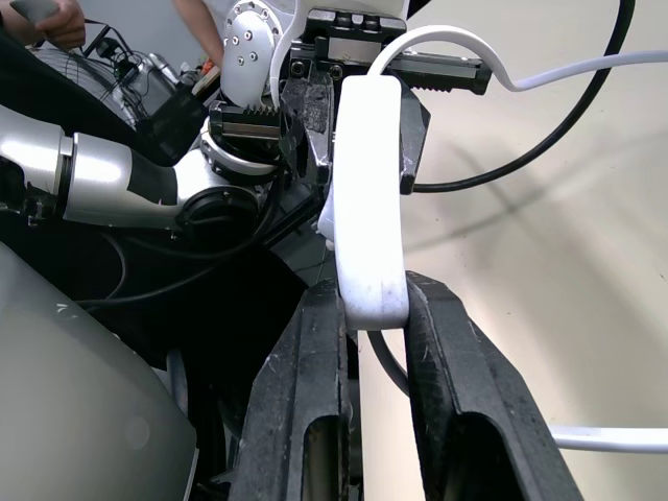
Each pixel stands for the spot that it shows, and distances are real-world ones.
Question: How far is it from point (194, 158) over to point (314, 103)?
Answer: 9 inches

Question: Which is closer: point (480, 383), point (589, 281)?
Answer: point (480, 383)

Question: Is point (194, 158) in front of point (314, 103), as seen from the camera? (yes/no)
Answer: no

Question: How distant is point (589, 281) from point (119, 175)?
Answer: 12 inches

